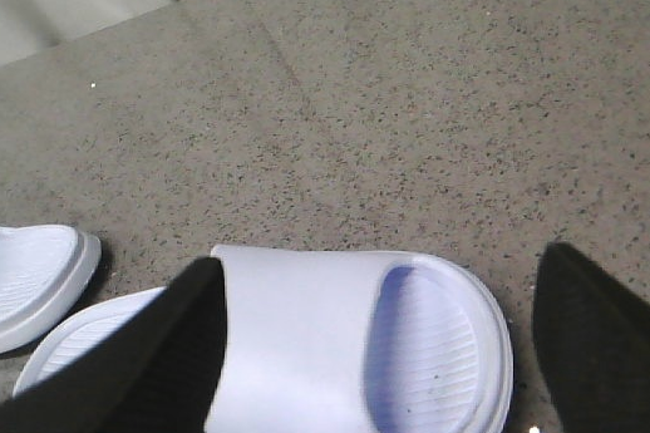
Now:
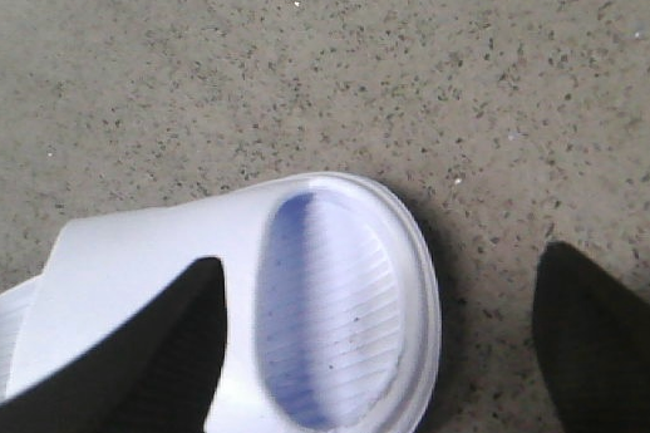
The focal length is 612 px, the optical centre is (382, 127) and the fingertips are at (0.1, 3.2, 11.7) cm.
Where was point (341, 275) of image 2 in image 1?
[428, 339]
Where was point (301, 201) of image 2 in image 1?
[402, 273]
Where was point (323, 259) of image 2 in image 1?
[413, 323]
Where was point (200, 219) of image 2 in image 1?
[326, 267]
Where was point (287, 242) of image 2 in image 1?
[384, 305]
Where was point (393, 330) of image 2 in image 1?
[469, 389]
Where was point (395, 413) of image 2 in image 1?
out of view
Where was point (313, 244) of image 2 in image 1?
[405, 310]
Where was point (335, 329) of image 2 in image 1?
[416, 381]
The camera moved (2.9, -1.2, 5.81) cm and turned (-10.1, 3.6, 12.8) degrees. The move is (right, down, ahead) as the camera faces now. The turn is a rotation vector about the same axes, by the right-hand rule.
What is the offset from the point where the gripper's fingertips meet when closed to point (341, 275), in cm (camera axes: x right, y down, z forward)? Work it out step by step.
Same point in image 1: (428, 339)
Lens distortion: small
Without the rotation = (428, 339) rotated by (10.1, -3.6, -12.8) degrees = (421, 214)
Disparity in x = 421 - 341 = 80 px
Pixels from centre = 421 - 382 = 39 px
Depth = (focal length * move right - pixels from centre * move ahead) / disparity = (612 * 2.9 - 39 * 5.81) / 80 = (1774.8 - 226.59) / 80 = 1548.21 / 80 = 19.4 cm
Right of the camera = (x - centre x) * depth / focal length = (341 - 382) * 19.4 / 612 = -1.3 cm
Down from the camera = (y - centre y) * depth / focal length = (275 - 127) * 19.4 / 612 = 4.7 cm
From the fingertips = (right, down, depth) - fingertips = (-1.3, 4.7, 19.4) - (0.1, 3.2, 11.7) = (-1.4, 1.5, 7.7) cm
Between the fingers? no
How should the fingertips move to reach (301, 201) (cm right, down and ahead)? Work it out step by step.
Same point in image 1: (402, 273)
Lens distortion: small
Without the rotation = (402, 273) rotated by (10.1, -3.6, -12.8) degrees = (383, 160)
Disparity in x = 383 - 301 = 82 px
Pixels from centre = 383 - 382 = 1 px
Depth = (focal length * move right - pixels from centre * move ahead) / disparity = (612 * 2.9 - 1 * 5.81) / 82 = (1774.8 - 5.81) / 82 = 1768.99 / 82 = 21.6 cm
Right of the camera = (x - centre x) * depth / focal length = (301 - 382) * 21.6 / 612 = -2.9 cm
Down from the camera = (y - centre y) * depth / focal length = (201 - 127) * 21.6 / 612 = 2.6 cm
From the fingertips = (right, down, depth) - fingertips = (-2.9, 2.6, 21.6) - (0.1, 3.2, 11.7) = (-3.0, -0.6, 9.9) cm
Between the fingers? no
